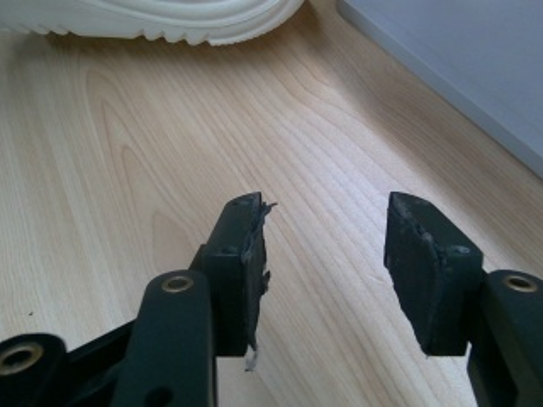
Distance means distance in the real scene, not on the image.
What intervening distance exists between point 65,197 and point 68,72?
11.7cm

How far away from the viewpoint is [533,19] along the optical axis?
19.8cm

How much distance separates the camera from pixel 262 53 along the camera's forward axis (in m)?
0.254

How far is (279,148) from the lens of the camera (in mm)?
217

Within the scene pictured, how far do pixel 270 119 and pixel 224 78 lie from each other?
52 mm

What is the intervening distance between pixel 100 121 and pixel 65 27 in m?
0.072

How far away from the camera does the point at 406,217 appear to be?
0.087m

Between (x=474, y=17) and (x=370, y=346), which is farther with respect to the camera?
(x=474, y=17)

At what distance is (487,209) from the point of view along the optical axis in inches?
6.72

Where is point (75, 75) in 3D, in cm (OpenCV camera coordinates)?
(-15.1, -9.9, 29.4)

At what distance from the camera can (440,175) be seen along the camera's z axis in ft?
0.604

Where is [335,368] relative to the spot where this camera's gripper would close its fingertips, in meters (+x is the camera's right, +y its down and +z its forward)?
(0.012, 0.066, 0.048)

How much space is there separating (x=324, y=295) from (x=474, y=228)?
0.078 meters

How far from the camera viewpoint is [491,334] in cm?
6.5

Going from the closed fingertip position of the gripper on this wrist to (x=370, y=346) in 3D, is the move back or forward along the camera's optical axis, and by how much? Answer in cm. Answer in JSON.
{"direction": "forward", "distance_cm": 4.8}

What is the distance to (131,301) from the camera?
0.200 meters

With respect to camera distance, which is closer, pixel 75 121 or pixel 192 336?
pixel 192 336

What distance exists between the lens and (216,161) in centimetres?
22.4

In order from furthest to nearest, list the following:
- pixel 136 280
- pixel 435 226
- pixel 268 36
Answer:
pixel 268 36, pixel 136 280, pixel 435 226

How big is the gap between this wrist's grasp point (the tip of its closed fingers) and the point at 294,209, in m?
0.086

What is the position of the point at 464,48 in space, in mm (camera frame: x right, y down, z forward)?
(110, -89, 202)

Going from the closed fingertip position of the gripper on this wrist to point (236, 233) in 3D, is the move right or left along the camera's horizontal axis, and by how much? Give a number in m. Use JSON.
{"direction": "left", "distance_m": 0.024}

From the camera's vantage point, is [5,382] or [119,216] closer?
[5,382]

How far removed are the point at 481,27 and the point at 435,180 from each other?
0.101 metres

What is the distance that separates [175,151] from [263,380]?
0.471 ft

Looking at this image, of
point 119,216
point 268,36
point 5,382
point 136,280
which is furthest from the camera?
point 268,36

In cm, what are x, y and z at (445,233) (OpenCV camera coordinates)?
(3.7, 0.6, 7.7)
